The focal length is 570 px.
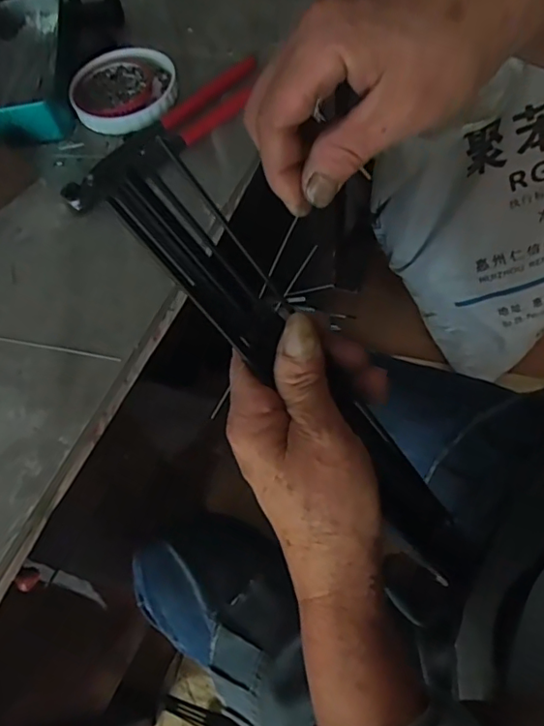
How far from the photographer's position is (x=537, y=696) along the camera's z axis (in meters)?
0.257

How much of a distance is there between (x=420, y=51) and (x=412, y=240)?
94.1 cm

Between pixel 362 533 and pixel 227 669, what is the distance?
293mm

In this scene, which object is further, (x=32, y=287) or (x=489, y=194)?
(x=489, y=194)

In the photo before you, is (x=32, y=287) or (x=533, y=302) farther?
(x=533, y=302)

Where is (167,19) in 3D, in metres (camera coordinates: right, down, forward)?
(-0.100, -0.328, 0.543)

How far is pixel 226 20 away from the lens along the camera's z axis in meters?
0.529

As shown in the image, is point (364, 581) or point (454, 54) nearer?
point (454, 54)

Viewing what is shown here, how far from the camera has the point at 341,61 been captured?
0.219 m

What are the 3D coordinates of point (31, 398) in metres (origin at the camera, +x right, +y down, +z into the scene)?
(-0.153, 0.022, 0.361)

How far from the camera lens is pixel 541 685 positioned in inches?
10.28

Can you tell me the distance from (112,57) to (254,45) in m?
0.126

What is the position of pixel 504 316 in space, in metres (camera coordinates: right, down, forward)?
(0.444, -0.090, 1.082)

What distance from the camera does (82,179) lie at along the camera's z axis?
433 millimetres

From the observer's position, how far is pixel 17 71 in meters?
0.508

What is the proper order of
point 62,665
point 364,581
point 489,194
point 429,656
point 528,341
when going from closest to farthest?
point 364,581 → point 429,656 → point 62,665 → point 489,194 → point 528,341

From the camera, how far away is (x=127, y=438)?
75.4 cm

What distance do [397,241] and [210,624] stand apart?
2.849ft

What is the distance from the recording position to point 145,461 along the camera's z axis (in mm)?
756

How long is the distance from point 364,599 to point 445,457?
251mm

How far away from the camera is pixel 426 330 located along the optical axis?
4.142 feet

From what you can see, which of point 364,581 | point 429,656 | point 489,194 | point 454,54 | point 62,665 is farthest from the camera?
point 489,194

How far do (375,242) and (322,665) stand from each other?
1034mm
